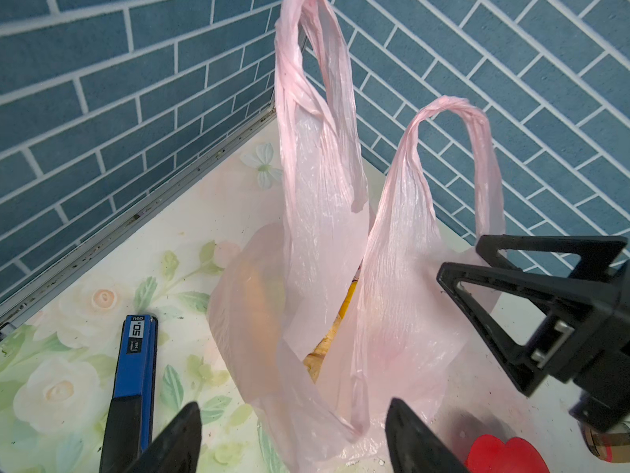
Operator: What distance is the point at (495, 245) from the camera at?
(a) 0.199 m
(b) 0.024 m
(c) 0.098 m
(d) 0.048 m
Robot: a
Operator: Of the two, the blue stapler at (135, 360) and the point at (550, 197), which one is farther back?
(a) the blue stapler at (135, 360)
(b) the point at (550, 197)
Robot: b
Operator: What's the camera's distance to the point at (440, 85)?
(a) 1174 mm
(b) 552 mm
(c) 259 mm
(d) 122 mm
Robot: b
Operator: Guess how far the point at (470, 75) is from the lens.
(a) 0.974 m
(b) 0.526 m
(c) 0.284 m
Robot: b
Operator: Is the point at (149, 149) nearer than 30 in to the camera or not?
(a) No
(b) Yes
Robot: b
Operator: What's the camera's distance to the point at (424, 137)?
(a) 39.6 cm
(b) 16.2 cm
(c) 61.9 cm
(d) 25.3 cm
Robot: c
